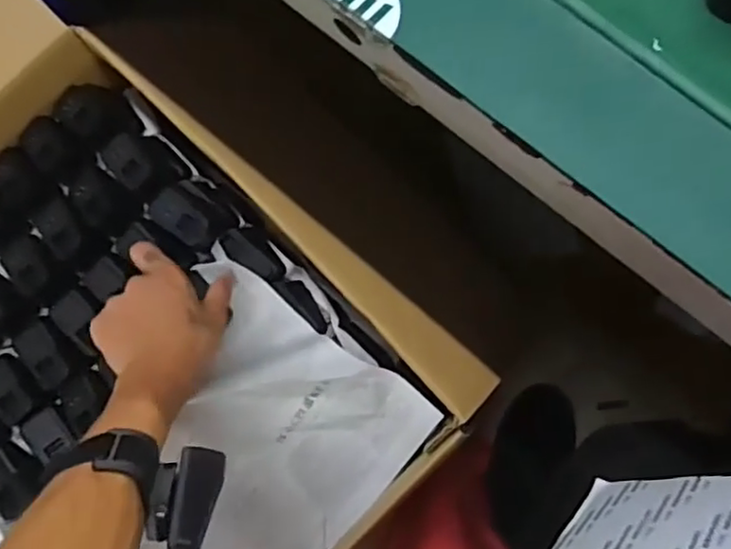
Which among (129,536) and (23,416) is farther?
(23,416)

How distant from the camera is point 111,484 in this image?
0.38 metres

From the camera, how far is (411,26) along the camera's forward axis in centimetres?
24.7

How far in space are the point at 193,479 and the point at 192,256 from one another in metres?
0.27

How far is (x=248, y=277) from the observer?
1.975 ft

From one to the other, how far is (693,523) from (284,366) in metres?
0.36

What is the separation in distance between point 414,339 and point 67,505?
275 mm

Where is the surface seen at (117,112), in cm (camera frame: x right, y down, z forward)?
(-24.1, -16.1, 63.9)

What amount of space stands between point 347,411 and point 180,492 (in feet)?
0.64

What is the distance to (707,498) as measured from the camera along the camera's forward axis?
300 mm

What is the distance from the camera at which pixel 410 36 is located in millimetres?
245

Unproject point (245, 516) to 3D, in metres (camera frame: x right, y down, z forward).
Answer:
(-0.106, 0.219, 0.583)

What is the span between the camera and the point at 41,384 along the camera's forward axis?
59.9 centimetres

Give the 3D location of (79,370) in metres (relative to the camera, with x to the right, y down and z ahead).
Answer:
(-0.258, 0.087, 0.598)

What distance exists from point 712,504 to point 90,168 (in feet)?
1.94

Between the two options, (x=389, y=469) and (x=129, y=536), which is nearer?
(x=129, y=536)

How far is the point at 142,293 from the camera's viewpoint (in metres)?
0.52

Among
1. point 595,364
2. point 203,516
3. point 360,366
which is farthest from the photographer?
point 595,364

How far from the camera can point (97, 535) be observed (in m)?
0.35

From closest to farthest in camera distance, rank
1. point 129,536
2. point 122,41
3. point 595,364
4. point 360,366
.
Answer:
point 129,536 < point 360,366 < point 122,41 < point 595,364

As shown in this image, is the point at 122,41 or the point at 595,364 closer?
the point at 122,41

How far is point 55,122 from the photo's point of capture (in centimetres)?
63.4

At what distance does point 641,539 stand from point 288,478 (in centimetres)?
35.3
